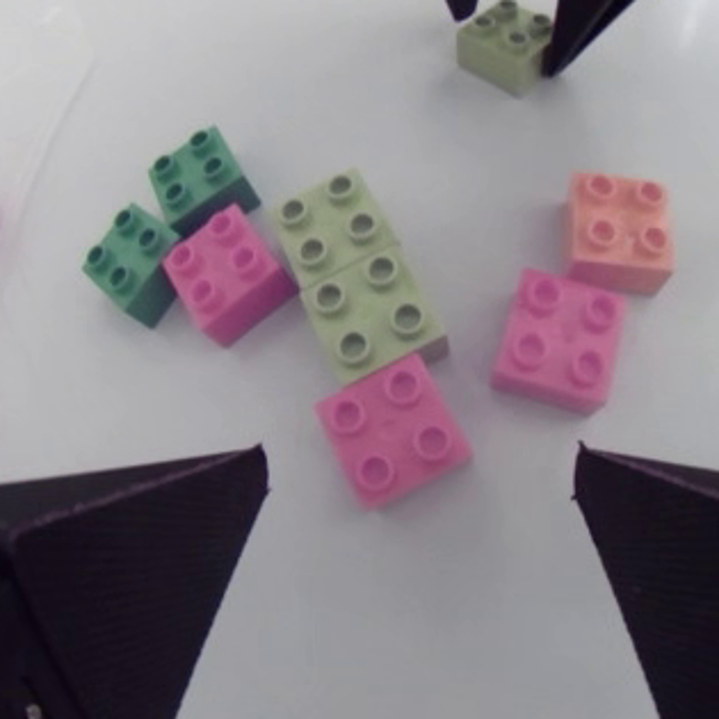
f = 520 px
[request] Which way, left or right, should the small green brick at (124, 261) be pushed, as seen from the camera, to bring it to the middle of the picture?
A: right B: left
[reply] A
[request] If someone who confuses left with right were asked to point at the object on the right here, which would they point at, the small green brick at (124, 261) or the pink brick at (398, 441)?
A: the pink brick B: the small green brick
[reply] B
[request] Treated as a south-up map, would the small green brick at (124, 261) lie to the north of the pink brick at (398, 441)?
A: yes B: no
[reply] B
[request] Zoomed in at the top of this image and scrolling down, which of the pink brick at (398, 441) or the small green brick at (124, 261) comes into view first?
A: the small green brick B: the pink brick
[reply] A
